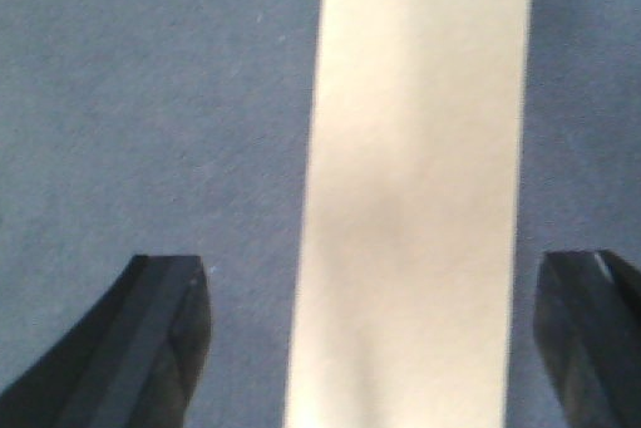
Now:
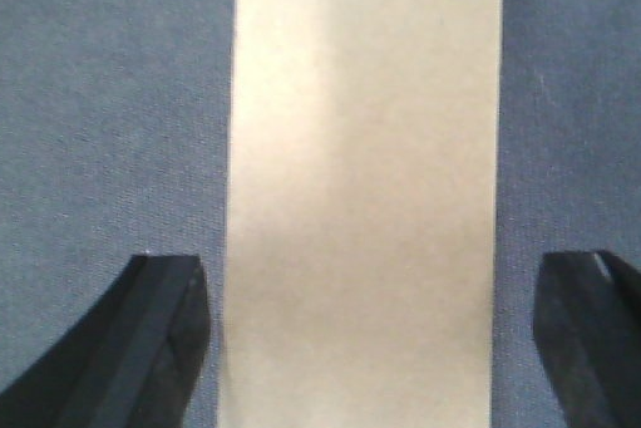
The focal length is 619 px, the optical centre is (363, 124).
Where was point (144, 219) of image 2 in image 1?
[210, 241]
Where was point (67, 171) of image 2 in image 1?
[147, 195]
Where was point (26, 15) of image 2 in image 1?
[123, 60]
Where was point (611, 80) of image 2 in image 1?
[633, 142]
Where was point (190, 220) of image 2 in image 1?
[248, 244]
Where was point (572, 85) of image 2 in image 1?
[597, 145]
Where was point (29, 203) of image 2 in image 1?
[113, 221]
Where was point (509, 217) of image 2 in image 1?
[535, 261]
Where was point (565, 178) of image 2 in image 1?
[587, 229]
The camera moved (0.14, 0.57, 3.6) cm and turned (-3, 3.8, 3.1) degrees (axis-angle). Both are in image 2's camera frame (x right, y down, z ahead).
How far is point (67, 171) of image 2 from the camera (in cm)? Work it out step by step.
Same point in image 1: (147, 195)
Lens distortion: small
With the camera's turn undone = (147, 195) rotated by (3, -3.8, -3.1) degrees = (104, 177)
Shift in x = 104 - 67 = 37 px
Pixels from centre = 104 - 363 = -259 px
Depth = (focal length × move right - pixels from centre × move ahead) / shift = (619 × 0.14 - (-259) × 3.6) / 37 = (86.66 - (-932.4)) / 37 = 1019.06 / 37 = 27.5 cm
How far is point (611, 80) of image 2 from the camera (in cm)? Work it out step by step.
Same point in image 1: (633, 142)
Lens distortion: small
With the camera's turn undone = (633, 142) rotated by (3, -3.8, -3.1) degrees = (585, 96)
Shift in x = 585 - 611 = -26 px
Pixels from centre = 585 - 363 = 222 px
Depth = (focal length × move right - pixels from centre × move ahead) / shift = (619 × 0.14 - 222 × 3.6) / (-26) = (86.66 - 799.2) / (-26) = -712.54 / (-26) = 27.4 cm
